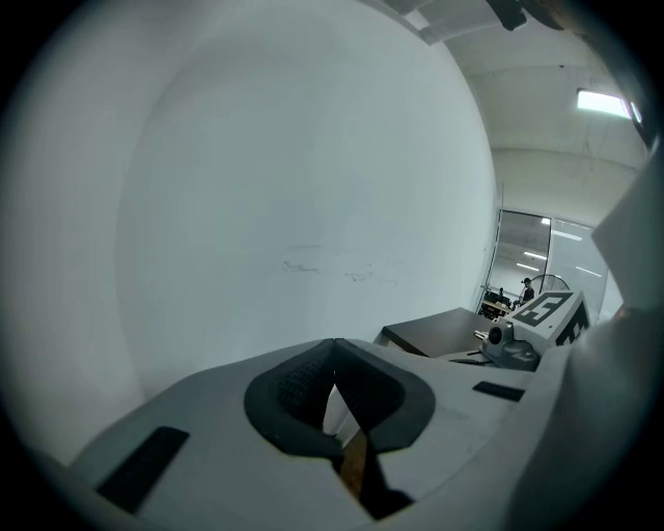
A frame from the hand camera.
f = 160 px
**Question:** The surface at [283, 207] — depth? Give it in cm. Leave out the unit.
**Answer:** 22.4

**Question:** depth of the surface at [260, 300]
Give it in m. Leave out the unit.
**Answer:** 0.250

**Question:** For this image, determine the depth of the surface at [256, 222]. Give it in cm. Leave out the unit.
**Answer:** 21.0

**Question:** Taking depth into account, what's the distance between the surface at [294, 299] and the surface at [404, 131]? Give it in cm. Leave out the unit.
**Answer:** 46.5

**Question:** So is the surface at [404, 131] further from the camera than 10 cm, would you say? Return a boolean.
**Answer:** True

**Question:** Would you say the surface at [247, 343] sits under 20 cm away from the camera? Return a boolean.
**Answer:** False

